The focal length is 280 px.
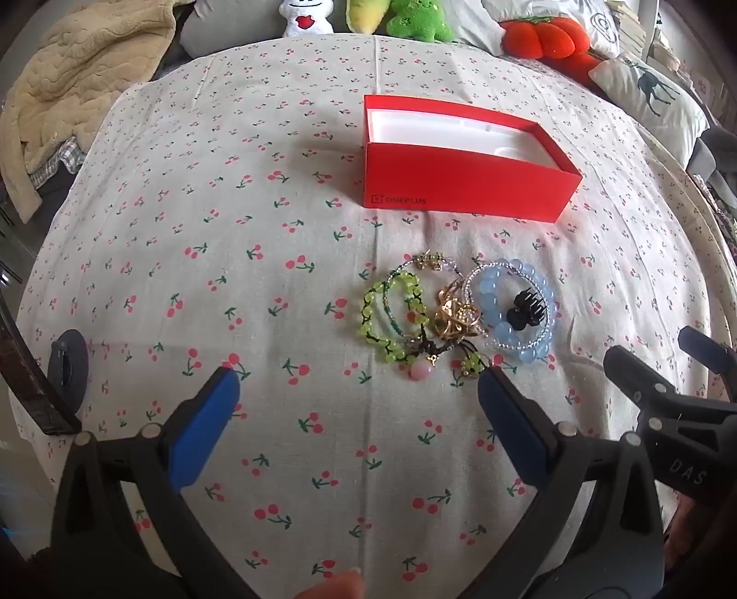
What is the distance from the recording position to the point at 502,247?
7.50 inches

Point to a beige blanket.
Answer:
(60, 92)

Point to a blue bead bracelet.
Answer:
(503,332)

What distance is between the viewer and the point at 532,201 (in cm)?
18.9

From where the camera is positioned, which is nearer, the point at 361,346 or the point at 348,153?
the point at 361,346

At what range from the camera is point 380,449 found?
121 mm

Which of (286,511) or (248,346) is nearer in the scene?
(286,511)

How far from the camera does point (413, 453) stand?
0.391 ft

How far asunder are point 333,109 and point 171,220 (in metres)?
0.209

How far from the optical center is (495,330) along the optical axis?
157mm

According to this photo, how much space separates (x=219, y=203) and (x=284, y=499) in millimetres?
210

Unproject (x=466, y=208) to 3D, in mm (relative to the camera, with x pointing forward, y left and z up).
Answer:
(203, -86, 64)

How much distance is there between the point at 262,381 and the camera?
14.0 centimetres

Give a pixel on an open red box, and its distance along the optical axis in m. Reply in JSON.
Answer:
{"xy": [465, 184], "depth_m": 0.183}

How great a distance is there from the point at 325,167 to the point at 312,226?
69 mm

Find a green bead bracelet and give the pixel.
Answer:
(392, 314)

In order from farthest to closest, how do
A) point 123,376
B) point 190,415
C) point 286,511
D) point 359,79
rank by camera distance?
1. point 359,79
2. point 123,376
3. point 286,511
4. point 190,415

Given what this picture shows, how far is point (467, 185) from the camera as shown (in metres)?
0.183

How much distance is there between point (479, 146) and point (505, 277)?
111 mm

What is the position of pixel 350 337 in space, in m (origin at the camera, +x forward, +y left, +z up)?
(0.155, 0.003, -0.026)

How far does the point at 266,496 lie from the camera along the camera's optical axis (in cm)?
10.7
